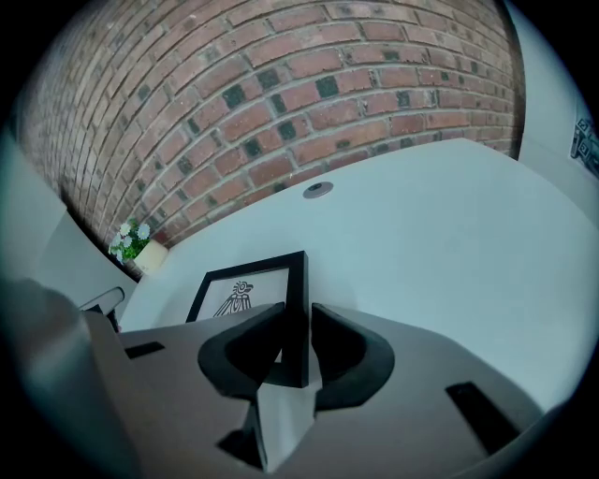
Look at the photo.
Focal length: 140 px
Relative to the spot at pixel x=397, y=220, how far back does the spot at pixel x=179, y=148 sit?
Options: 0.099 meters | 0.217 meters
0.099 meters
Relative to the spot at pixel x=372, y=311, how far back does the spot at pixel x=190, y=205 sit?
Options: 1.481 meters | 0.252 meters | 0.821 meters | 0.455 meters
0.252 meters
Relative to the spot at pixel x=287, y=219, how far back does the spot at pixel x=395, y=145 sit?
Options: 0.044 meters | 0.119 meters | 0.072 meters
0.044 meters
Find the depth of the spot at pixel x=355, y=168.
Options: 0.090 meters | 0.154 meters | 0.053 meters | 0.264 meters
0.264 meters
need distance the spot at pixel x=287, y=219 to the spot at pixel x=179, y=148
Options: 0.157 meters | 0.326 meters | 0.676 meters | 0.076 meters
0.326 meters
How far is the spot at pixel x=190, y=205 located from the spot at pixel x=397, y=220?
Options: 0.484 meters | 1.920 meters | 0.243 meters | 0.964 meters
0.484 meters
